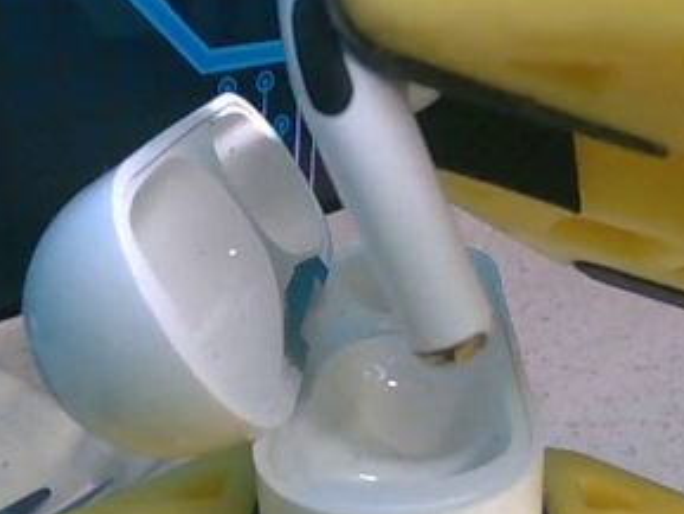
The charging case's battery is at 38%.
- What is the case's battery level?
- The charging case's battery is at 38%.
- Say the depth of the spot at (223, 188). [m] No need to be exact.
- 0.08 m.
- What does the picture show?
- Yellow gripper fingers hold a white earbud by an open white charging case, with a dark backdrop with blue lines behind.
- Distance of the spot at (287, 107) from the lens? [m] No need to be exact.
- 0.73 m.
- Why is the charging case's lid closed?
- It isn't closed; the lid is open.
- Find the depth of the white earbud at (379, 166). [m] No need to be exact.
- 0.06 m.
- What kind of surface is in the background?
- A pale, speckled surface.
